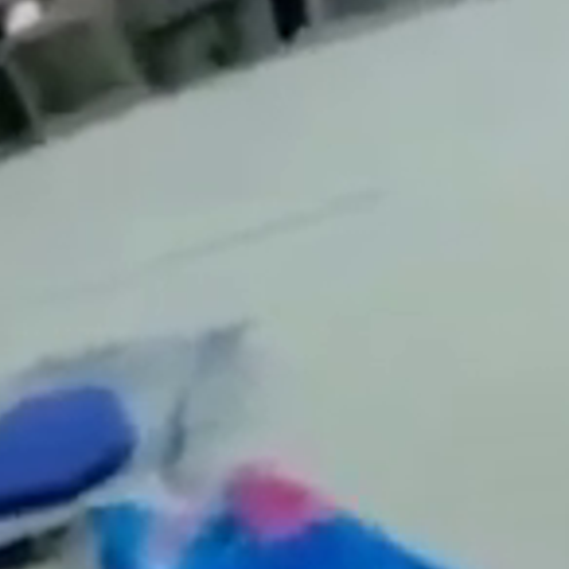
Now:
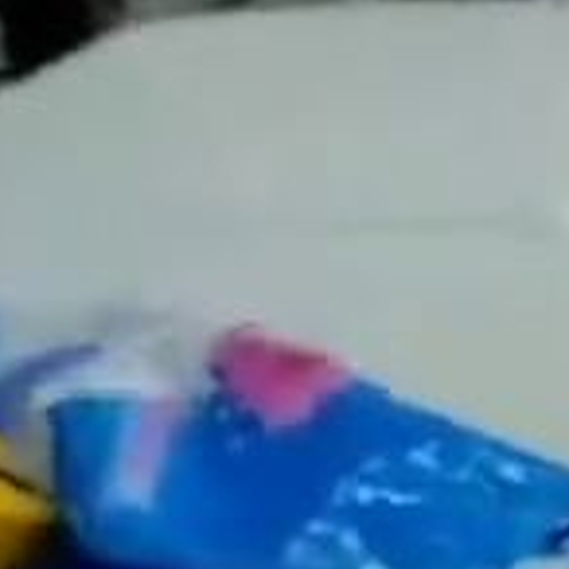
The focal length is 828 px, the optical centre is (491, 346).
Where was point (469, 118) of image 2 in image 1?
[291, 144]
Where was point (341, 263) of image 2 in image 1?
[218, 278]
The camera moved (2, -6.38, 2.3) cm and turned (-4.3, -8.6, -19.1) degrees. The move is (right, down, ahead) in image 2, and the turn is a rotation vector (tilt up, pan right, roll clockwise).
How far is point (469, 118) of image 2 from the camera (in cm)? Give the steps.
Same point in image 1: (291, 144)
Lens distortion: too large to triangulate
Depth by eye ≈ 60.0 cm
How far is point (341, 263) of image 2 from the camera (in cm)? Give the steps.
Same point in image 1: (218, 278)
Lens distortion: too large to triangulate
Depth by eye ≈ 43.0 cm
